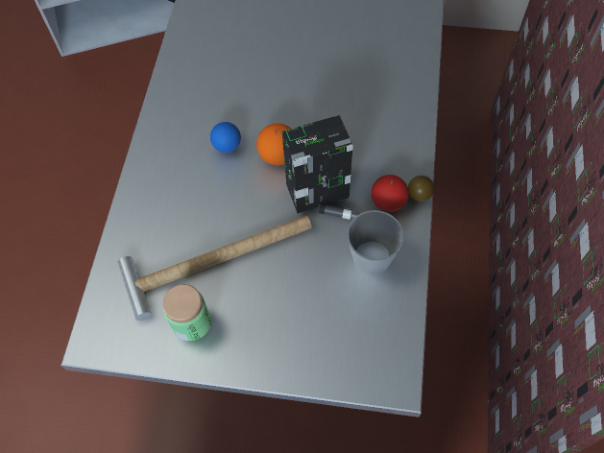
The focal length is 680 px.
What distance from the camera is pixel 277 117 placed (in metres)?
1.311

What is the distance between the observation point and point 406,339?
109.4 centimetres

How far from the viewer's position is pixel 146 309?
110.5 cm

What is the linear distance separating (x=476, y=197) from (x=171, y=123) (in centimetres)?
101.2

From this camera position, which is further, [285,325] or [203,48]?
[203,48]

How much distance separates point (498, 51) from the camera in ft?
7.319

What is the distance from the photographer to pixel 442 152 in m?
2.048

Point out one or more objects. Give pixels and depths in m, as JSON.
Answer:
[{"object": "jar", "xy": [186, 312], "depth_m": 1.024}, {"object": "box", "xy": [318, 163], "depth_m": 1.091}, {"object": "hammer", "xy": [199, 263], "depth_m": 1.141}, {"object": "cup", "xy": [374, 240], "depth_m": 1.172}]

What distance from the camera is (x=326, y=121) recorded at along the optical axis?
1.099 m

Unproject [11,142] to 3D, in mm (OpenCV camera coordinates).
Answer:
(-901, -260, 2104)

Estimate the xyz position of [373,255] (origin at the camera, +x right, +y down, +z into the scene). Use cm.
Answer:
(12.1, 5.0, 116.2)

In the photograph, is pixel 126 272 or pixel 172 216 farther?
pixel 172 216

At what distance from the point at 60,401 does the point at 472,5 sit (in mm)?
1709

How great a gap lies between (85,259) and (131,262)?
825 millimetres

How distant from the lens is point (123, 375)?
1.093 meters

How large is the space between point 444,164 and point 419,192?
0.884 m

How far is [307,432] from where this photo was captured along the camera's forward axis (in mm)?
1667

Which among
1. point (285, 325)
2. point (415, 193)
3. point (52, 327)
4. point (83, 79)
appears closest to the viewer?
point (285, 325)
